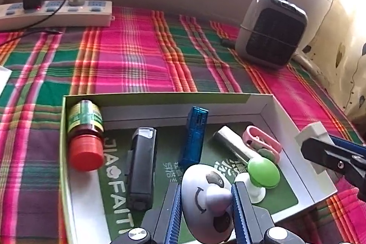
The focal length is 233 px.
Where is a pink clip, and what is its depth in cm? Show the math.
Pixel: (262, 140)
Endpoints: (244, 131), (279, 154)
Span in pixels = √((279 − 244)² + (154 − 131)²) = 42 px
Actual span ≈ 4.6 cm
Depth = focal length × actual span / span in pixels = 233 × 4.6 / 42 = 25.5 cm
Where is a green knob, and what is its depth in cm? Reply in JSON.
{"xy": [262, 172], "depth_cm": 19.7}
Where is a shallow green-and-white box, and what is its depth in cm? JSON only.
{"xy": [163, 98], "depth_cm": 22.6}
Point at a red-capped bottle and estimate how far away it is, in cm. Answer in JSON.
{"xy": [85, 136], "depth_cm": 16.4}
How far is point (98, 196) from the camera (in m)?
0.16
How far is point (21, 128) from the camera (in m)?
0.17
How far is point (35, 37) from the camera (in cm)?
27.6
